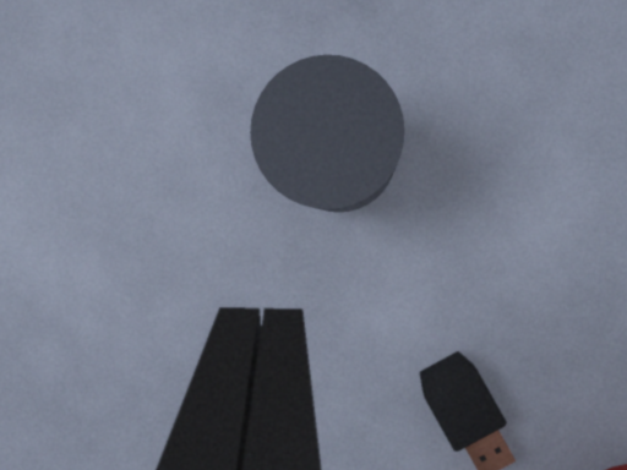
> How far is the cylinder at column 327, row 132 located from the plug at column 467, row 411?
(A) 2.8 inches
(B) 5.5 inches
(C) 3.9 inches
(C) 3.9 inches
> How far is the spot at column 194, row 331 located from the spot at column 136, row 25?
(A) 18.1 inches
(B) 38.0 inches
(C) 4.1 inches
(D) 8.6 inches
(C) 4.1 inches
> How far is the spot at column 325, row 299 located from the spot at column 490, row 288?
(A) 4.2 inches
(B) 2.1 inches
(B) 2.1 inches
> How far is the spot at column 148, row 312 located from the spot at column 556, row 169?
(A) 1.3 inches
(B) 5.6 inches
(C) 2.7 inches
(B) 5.6 inches
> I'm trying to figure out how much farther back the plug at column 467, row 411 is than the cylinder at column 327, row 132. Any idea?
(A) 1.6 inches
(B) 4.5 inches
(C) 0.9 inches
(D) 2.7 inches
(A) 1.6 inches
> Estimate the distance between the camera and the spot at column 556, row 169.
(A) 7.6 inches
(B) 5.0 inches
(A) 7.6 inches
